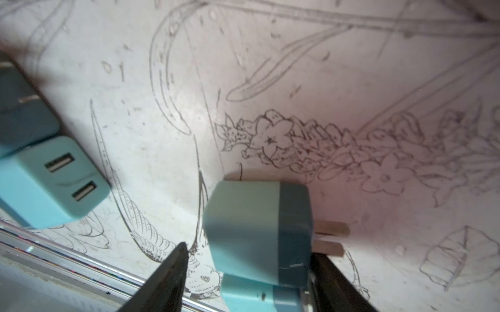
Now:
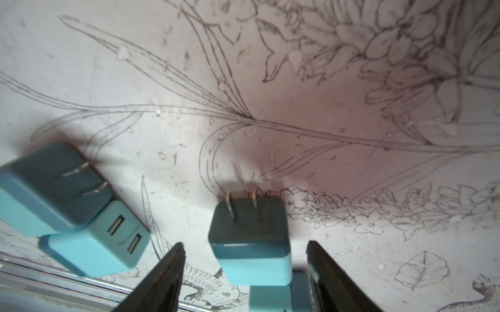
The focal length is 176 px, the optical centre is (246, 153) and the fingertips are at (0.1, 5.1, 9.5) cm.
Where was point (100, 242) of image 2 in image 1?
[32, 175]
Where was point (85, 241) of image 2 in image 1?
[12, 172]
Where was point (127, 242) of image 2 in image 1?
[74, 187]
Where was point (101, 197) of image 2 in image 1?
[42, 124]
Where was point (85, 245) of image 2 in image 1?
[13, 178]
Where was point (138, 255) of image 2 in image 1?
[88, 205]
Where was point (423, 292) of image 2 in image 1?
[461, 294]
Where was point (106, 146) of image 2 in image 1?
[44, 56]
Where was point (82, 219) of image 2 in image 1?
[7, 140]
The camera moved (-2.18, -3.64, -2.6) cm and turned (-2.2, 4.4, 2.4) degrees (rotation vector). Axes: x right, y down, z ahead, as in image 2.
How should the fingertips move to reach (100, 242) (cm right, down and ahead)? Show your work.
In image 1: (32, 175)
Lens distortion: small
Without the rotation = (32, 175) rotated by (2.2, -4.4, -2.4) degrees = (-3, 180)
Shift in x = -3 - 100 = -103 px
Pixels from centre = -3 - 246 = -249 px
Depth = (focal length * move right - pixels from centre * move ahead) / shift = (176 * (-2.18) - (-249) * (-2.6)) / (-103) = (-383.68 - 647.4) / (-103) = -1031.08 / (-103) = 10.0 cm
Right of the camera: about -8.3 cm
Down from the camera: about 4.7 cm
Offset = (right, down, depth) - fingertips = (-8.3, 4.7, 10.0) - (0.1, 5.1, 9.5) = (-8.4, -0.4, 0.5) cm
Is that point where the fingertips would close? no
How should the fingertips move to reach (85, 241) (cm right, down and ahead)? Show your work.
In image 1: (12, 172)
Lens distortion: small
Without the rotation = (12, 172) rotated by (2.2, -4.4, -2.4) degrees = (-27, 178)
Shift in x = -27 - 85 = -112 px
Pixels from centre = -27 - 246 = -273 px
Depth = (focal length * move right - pixels from centre * move ahead) / shift = (176 * (-2.18) - (-273) * (-2.6)) / (-112) = (-383.68 - 709.8) / (-112) = -1093.48 / (-112) = 9.8 cm
Right of the camera: about -9.1 cm
Down from the camera: about 4.6 cm
Offset = (right, down, depth) - fingertips = (-9.1, 4.6, 9.8) - (0.1, 5.1, 9.5) = (-9.2, -0.5, 0.3) cm
Is that point where the fingertips would close? no
